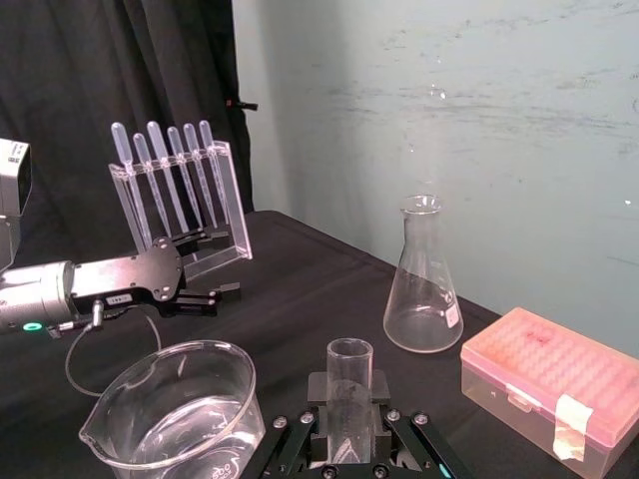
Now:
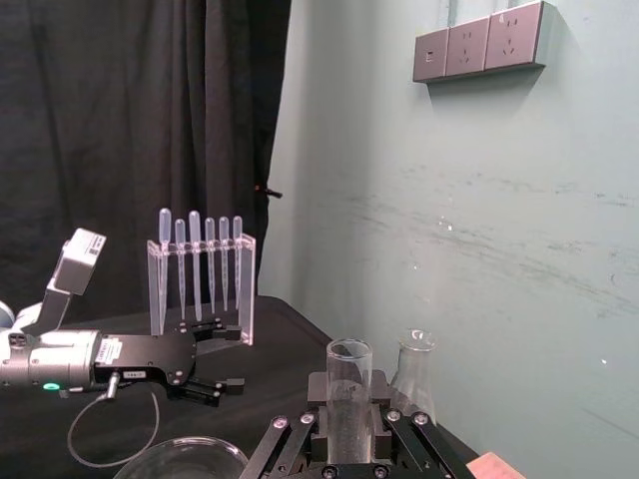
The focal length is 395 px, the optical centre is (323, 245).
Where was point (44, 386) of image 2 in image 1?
[24, 327]
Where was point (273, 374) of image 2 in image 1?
[277, 281]
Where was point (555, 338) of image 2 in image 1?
[572, 190]
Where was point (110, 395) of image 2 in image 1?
[96, 323]
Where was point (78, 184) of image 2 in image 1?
[34, 133]
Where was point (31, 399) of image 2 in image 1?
[32, 348]
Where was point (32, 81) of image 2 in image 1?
out of view
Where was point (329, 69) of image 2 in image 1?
out of view
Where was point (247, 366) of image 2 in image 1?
[248, 278]
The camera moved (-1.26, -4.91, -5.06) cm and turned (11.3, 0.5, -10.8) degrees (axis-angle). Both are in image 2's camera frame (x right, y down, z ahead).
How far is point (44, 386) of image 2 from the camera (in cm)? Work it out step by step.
Match in image 1: (24, 327)
Lens distortion: small
With the camera's turn undone = (24, 327) rotated by (-11.3, -0.5, 10.8) degrees = (-14, 350)
Parallax in x = -14 - 44 = -58 px
Pixels from centre = -14 - 323 = -337 px
Depth = (focal length · move right - pixels from centre · move ahead) / parallax = (395 · (-1.26) - (-337) · (-5.06)) / (-58) = (-497.7 - 1705.22) / (-58) = -2202.92 / (-58) = 38.0 cm
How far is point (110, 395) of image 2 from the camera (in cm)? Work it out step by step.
Match in image 1: (96, 323)
Lens distortion: small
With the camera's turn undone = (96, 323) rotated by (-11.3, -0.5, 10.8) degrees = (61, 360)
Parallax in x = 61 - 110 = -49 px
Pixels from centre = 61 - 323 = -262 px
Depth = (focal length · move right - pixels from centre · move ahead) / parallax = (395 · (-1.26) - (-262) · (-5.06)) / (-49) = (-497.7 - 1325.72) / (-49) = -1823.42 / (-49) = 37.2 cm
